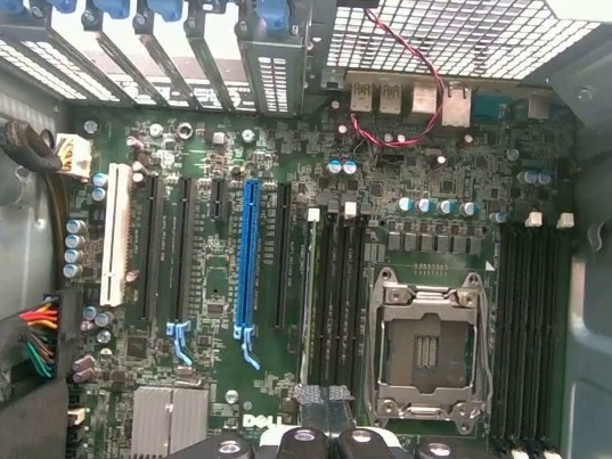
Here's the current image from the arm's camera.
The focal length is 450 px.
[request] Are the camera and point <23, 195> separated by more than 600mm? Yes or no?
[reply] no
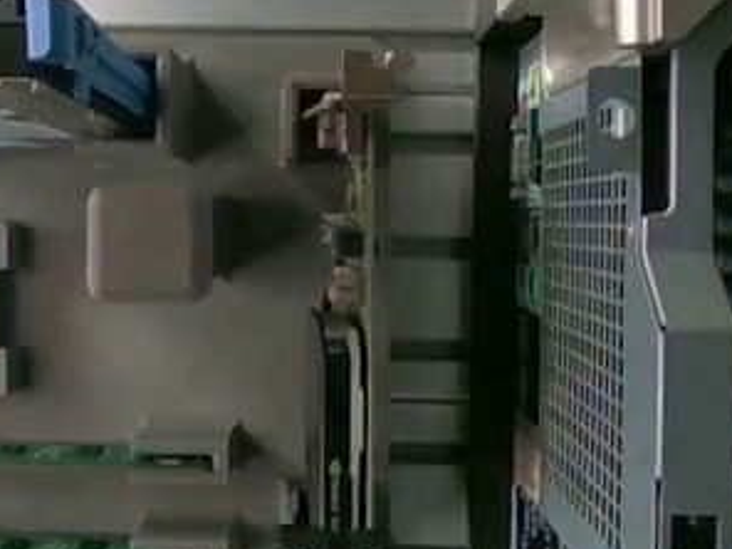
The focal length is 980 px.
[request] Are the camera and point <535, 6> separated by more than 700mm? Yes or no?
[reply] no
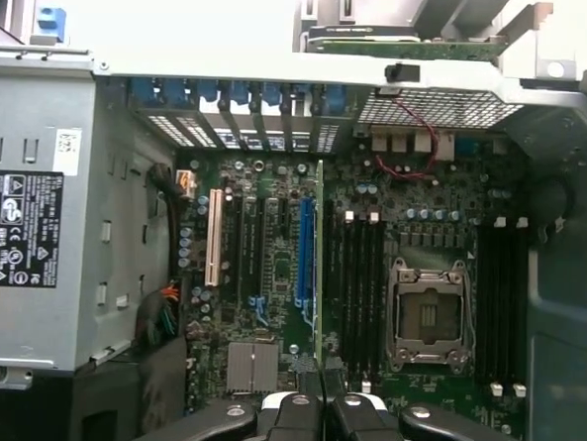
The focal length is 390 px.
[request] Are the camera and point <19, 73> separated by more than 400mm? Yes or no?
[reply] no
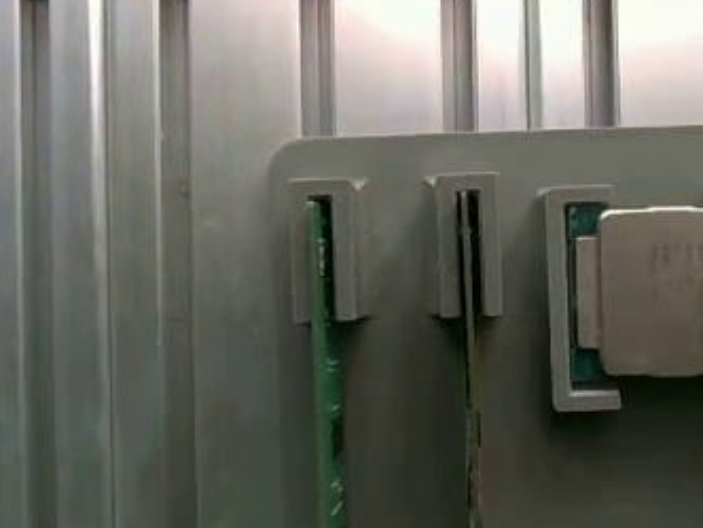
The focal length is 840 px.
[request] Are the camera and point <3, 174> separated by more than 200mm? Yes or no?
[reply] yes
